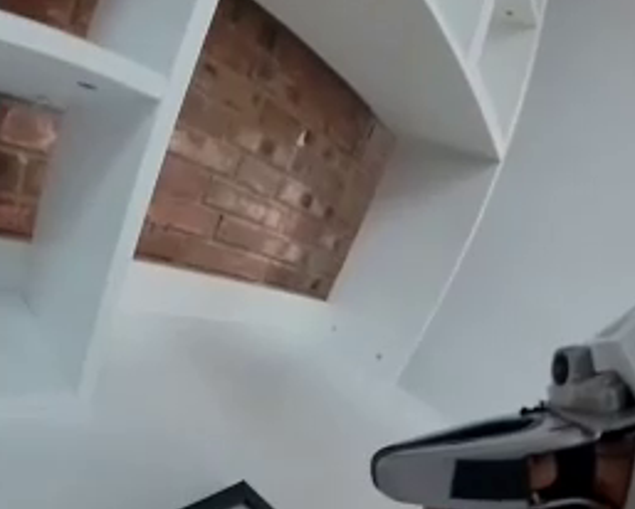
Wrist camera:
Input: What's the 3D distance the surface at (492, 181) to the surface at (270, 483)? No need to be exact. Use a full sentence.
Output: Taking depth into account, the surface at (492, 181) and the surface at (270, 483) are 30 inches apart.
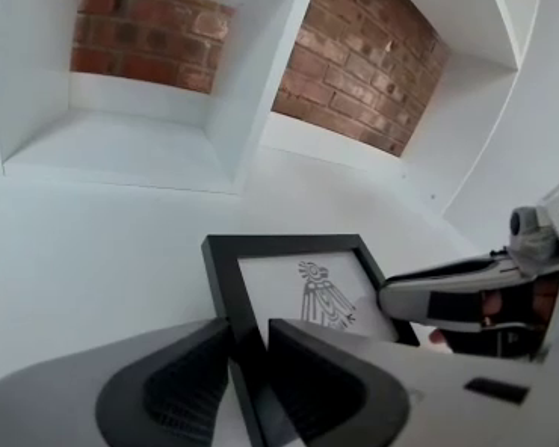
Input: What's the 3D distance the surface at (386, 287) to the surface at (321, 298)? No need to be exact. Use a full sentence.
Output: Taking depth into account, the surface at (386, 287) and the surface at (321, 298) are 2 inches apart.
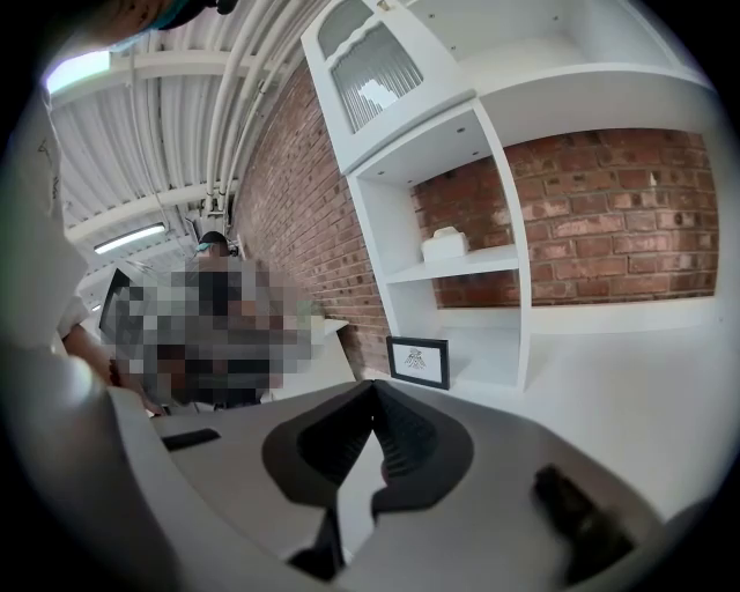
Input: What's the 3D distance the surface at (422, 324) to the surface at (320, 165)? No need to be exact. Use a full sentence.
Output: Taking depth into account, the surface at (422, 324) and the surface at (320, 165) are 38 inches apart.
